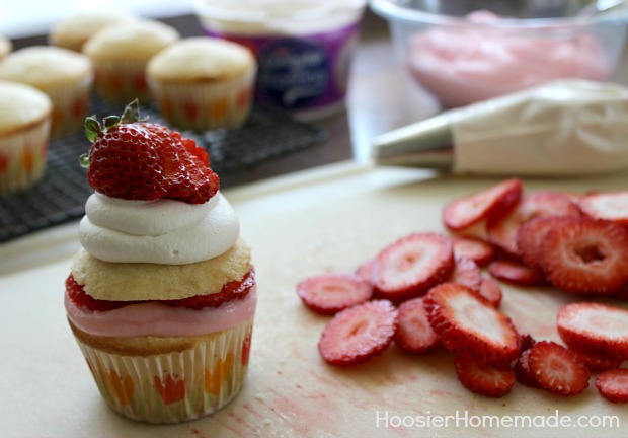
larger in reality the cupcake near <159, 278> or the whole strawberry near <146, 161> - The cupcake.
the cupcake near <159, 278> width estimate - 7.0 cm.
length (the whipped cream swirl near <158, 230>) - 5.9 cm.
